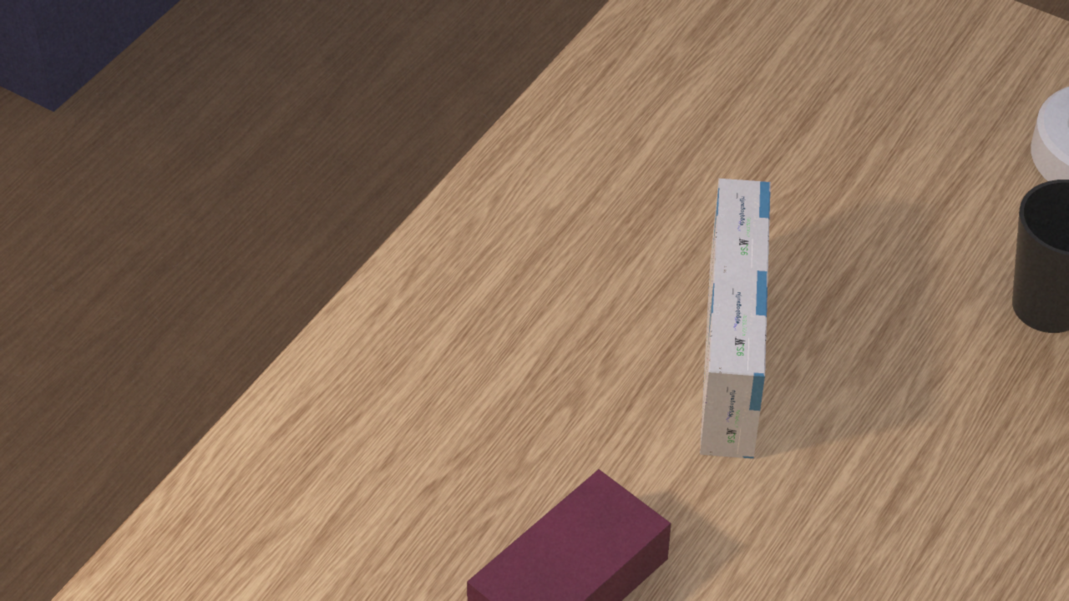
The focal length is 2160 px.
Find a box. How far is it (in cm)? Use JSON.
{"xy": [736, 320], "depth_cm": 140.9}
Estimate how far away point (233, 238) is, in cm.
256.8
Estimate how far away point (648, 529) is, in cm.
135.5
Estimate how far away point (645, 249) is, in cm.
157.0
